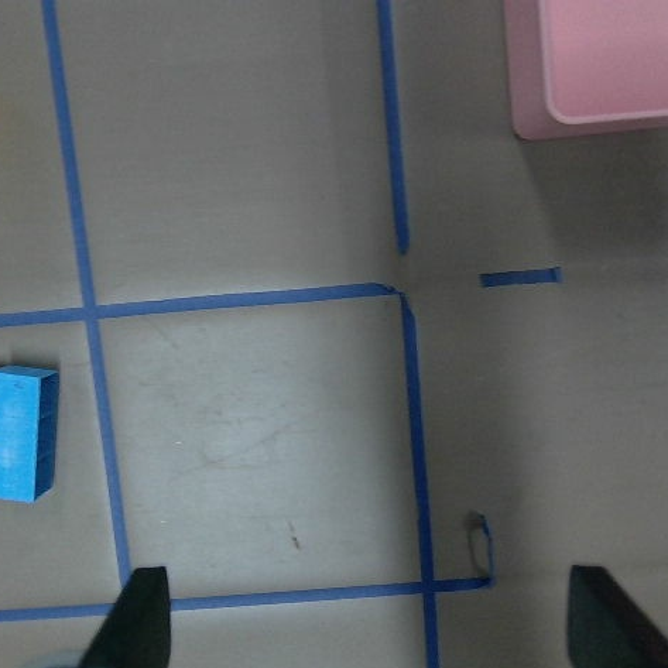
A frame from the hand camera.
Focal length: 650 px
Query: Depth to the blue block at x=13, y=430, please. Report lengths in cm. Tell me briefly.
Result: Estimated at 47.7 cm.
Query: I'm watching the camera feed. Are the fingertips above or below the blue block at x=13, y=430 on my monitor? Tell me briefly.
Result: The fingertips appear below the blue block at x=13, y=430 in the 2D image.
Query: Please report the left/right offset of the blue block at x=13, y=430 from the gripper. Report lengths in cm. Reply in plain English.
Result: 24.0 cm to the left to line up with the blue block at x=13, y=430.
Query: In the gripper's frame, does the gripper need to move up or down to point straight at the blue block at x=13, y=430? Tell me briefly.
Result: Move the gripper down.
